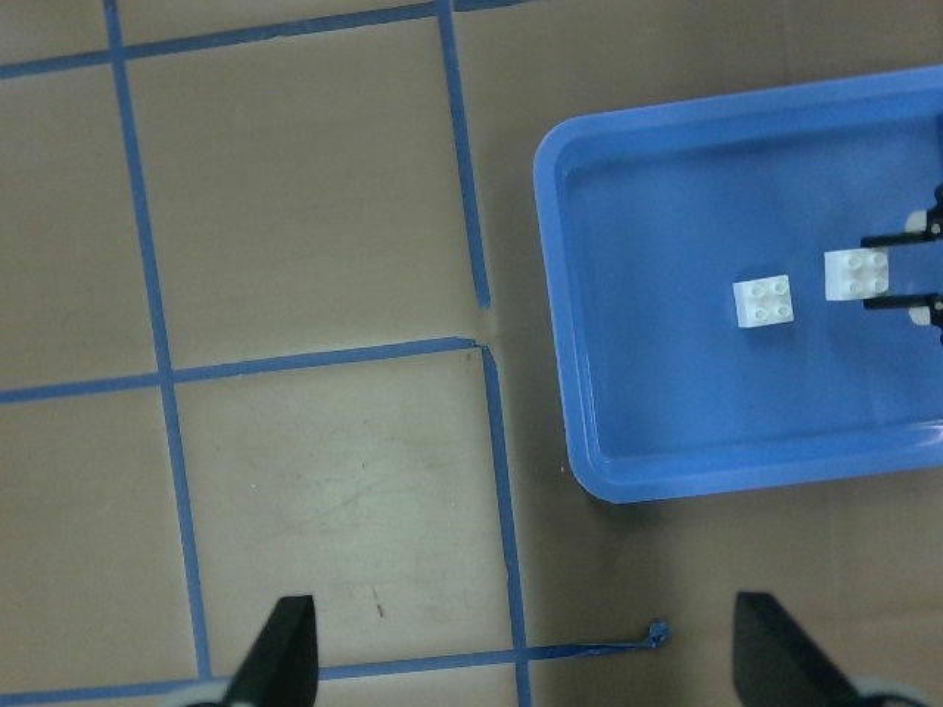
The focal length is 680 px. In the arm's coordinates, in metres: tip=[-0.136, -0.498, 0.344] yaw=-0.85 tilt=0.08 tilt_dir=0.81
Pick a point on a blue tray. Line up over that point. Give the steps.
Blue tray: pixel (672, 202)
Going straight down, the gripper lands at: (500, 418)
Gap right in the picture ~ 0.128 m
Gap up in the picture ~ 0.155 m
Picture right, in the arm's axes = (cos(yaw), sin(yaw)) = (cos(-0.85), sin(-0.85)) = (0.660, -0.751)
Picture up, in the arm's axes = (-sin(yaw), cos(yaw)) = (0.751, 0.660)
Move = gap right * picture right + gap up * picture up = 0.128 * (0.660, -0.751) + 0.155 * (0.751, 0.660) = (0.201, 0.006) m
New position = tip + move = (-0.136, -0.498) + (0.201, 0.006) = (0.065, -0.492) m
Distance to move = sqrt(0.201**2 + 0.006**2) = 0.201 m
Lined up before moving (within 0.02 m)? 0.201 >= 0.02, so no
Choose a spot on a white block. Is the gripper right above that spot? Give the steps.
White block: pixel (763, 302)
Going straight down, the gripper lands at: (500, 418)
Gap right in the picture ~ 0.185 m
Gap up in the picture ~ 0.081 m
Picture right, in the arm's axes = (cos(yaw), sin(yaw)) = (cos(-0.85), sin(-0.85)) = (0.660, -0.751)
Picture up, in the arm's axes = (-sin(yaw), cos(yaw)) = (0.751, 0.660)
Move = gap right * picture right + gap up * picture up = 0.185 * (0.660, -0.751) + 0.081 * (0.751, 0.660) = (0.183, -0.085) m
New position = tip + move = (-0.136, -0.498) + (0.183, -0.085) = (0.047, -0.583) m
Distance to move = sqrt(0.183**2 + (-0.085)**2) = 0.202 m
Lined up (within 0.02 m)? 0.202 >= 0.02, so no
